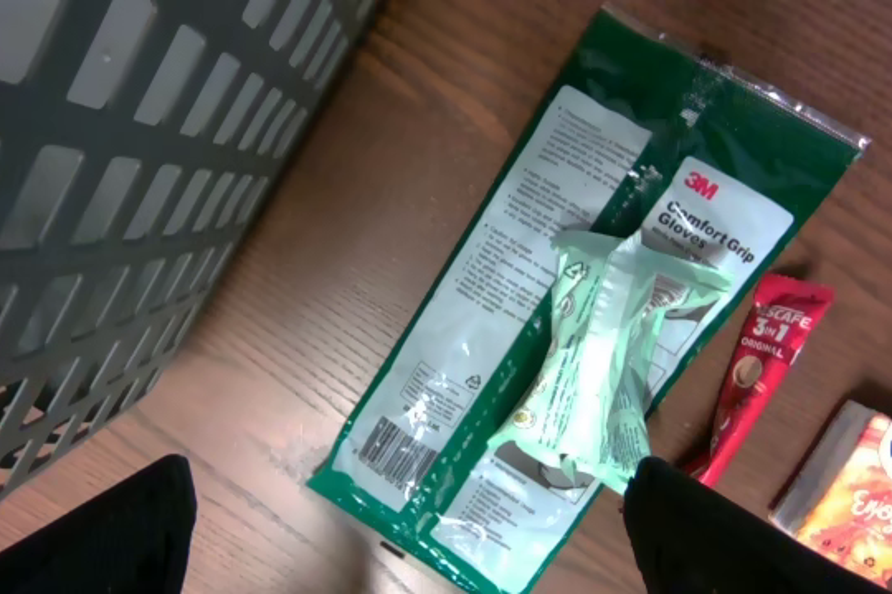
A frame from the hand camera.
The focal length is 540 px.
To grab the slim red sachet seen at [792, 302] from the side while staying clear of the pale green pouch, approach from its right or left side, camera's view?
A. right
B. left
Answer:
A.
When the slatted grey basket seen at [91, 122] is dragged toward the photo's centre, which side of it leads, right or left?
A. left
B. right
Answer:
B.
Scanning this photo from top to bottom, which of the pale green pouch or the slim red sachet seen at [792, 302] do you reach last?
A. the pale green pouch
B. the slim red sachet
Answer:
A.
Suppose a straight sweep across the picture passes the slim red sachet seen at [792, 302] and then the pale green pouch. Does it end on the left or right side?
A. right
B. left
Answer:
B.
If a banner gradually covered the image from the top down, which of the green packet seen at [671, 150] or the pale green pouch would be hidden first?
A. the pale green pouch
B. the green packet
Answer:
B.
If I flick the slatted grey basket seen at [91, 122] sideways toward whichever left-or-right border of the image is closest, does it go left or right?
A. left
B. right
Answer:
A.
